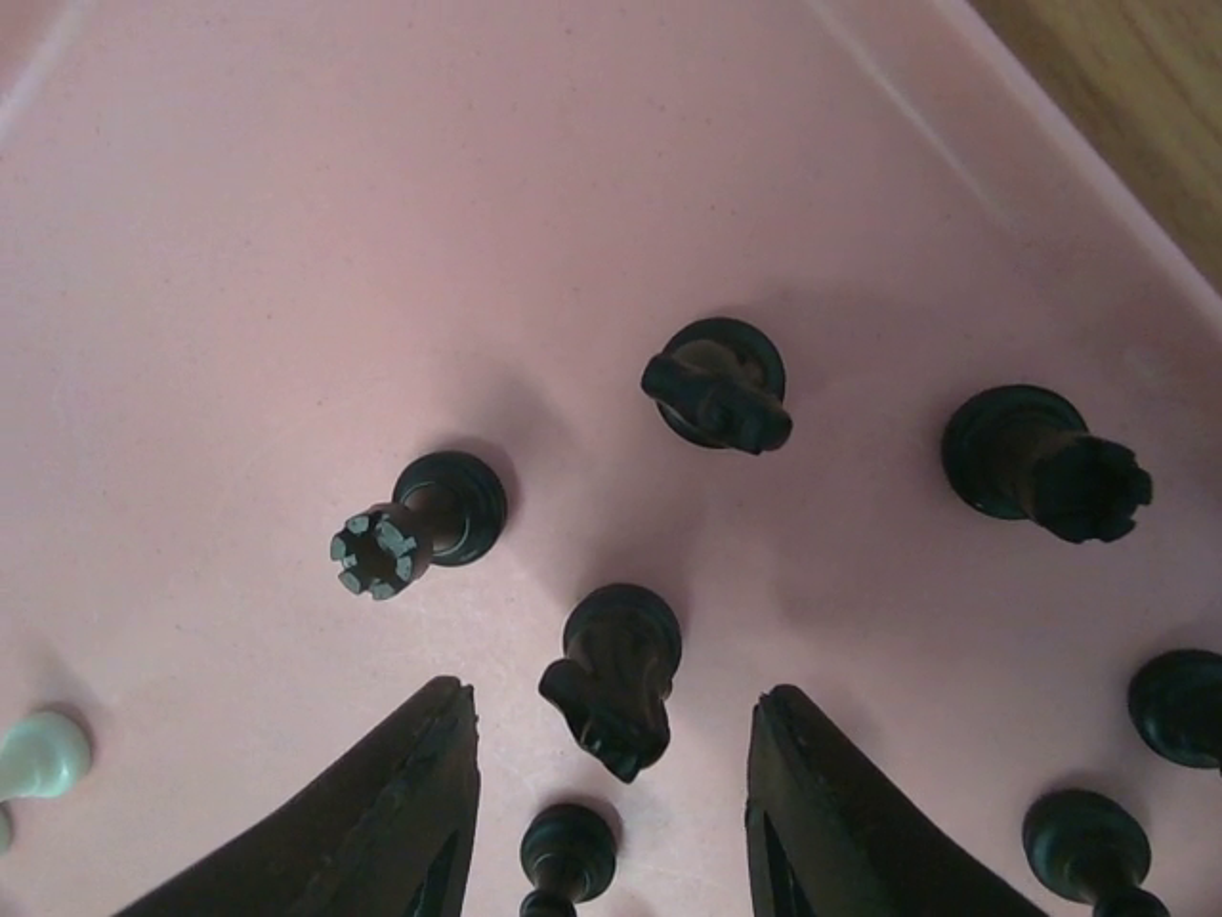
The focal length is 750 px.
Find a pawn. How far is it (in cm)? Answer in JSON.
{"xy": [44, 749], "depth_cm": 13.6}
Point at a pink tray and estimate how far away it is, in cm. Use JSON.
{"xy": [319, 243], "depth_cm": 11.3}
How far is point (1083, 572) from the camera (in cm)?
10.1
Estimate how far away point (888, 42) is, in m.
0.091
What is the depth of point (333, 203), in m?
0.112
